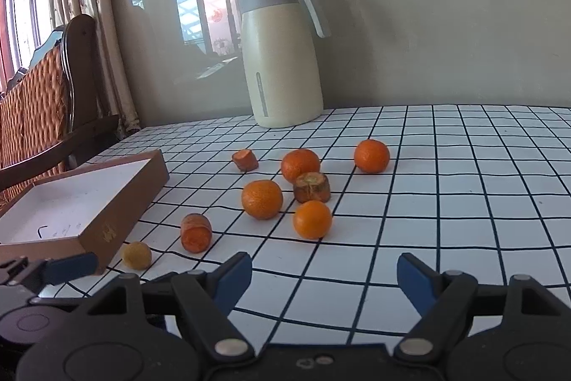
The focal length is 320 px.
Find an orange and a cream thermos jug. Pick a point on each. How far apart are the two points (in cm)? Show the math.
Orange: at (312, 219), depth ≈ 24.3 cm
Cream thermos jug: at (277, 46), depth ≈ 48.2 cm
Difference in the image plane ≈ 26.4 cm
Depth difference = 48.2 - 24.3 = 23.9 cm
Total distance = √(difference in the image plane² + depth difference²) = √(26.4² + 23.9²) = 35.6 cm
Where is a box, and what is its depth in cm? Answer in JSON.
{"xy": [88, 208], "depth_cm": 36.4}
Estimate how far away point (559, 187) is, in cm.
25.5
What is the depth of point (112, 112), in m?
0.763
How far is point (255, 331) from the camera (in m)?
0.176
